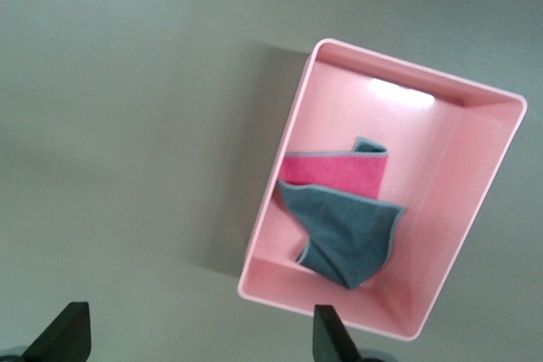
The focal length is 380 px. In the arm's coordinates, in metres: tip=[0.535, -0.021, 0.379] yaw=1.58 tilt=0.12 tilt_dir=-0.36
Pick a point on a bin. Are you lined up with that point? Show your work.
Bin: at (463, 183)
Where the gripper would land: (231, 156)
Error right in the image: about 0.291 m
Error up in the image: about -0.023 m
Image right, in the arm's axes = (cos(yaw), sin(yaw)) = (cos(1.58), sin(1.58)) = (-0.009, 1.000)
Image up, in the arm's axes = (-sin(yaw), cos(yaw)) = (-1.000, -0.009)
Move = error right * image right + error up * image up = 0.291 * (-0.009, 1.000) + (-0.023) * (-1.000, -0.009) = (0.020, 0.291) m
Target = tip + move = (0.535, -0.021) + (0.020, 0.291) = (0.555, 0.270) m
Length of the move = sqrt(0.020^2 + 0.291^2) = 0.292 m
Lined up (within 0.02 m)? 0.292 >= 0.02, so no
